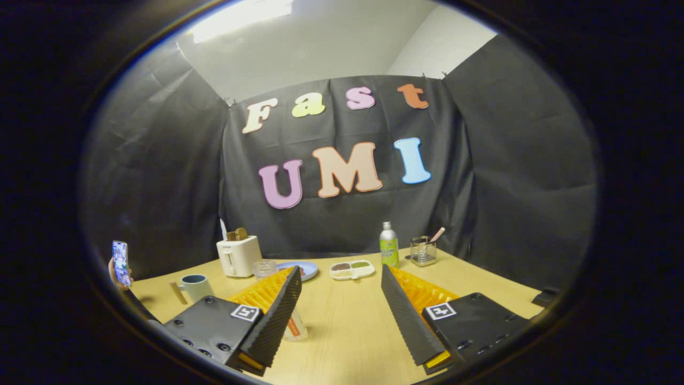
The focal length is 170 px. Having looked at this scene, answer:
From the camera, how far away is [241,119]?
1.16m

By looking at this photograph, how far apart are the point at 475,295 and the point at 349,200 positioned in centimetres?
88.4

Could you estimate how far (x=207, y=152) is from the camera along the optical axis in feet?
3.20

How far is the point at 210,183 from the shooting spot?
101.6 centimetres

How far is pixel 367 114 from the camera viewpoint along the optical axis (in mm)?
996

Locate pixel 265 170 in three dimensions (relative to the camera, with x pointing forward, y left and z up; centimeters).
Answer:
(105.3, 52.8, 21.7)

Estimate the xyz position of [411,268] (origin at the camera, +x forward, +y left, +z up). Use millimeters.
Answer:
(530, -224, -271)

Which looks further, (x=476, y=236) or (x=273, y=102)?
(x=273, y=102)

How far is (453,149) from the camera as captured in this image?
0.85 meters

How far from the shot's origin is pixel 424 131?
926 millimetres

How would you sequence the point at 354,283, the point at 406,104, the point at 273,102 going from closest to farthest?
the point at 354,283, the point at 406,104, the point at 273,102

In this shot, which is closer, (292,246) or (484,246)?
(484,246)

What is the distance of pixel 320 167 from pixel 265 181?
0.38 m

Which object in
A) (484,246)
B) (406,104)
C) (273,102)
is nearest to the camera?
(484,246)

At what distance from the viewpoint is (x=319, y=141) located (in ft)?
3.33

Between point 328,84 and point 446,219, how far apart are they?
133.7 centimetres

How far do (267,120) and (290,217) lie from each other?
86.0 cm

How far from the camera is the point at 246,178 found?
107.2 cm

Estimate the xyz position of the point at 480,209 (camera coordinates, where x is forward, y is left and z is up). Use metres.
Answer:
(0.761, -0.742, -0.068)

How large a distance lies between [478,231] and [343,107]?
1216 millimetres

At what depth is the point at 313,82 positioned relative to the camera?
1103 millimetres

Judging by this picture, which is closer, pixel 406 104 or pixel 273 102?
pixel 406 104

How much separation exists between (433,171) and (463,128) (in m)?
0.41
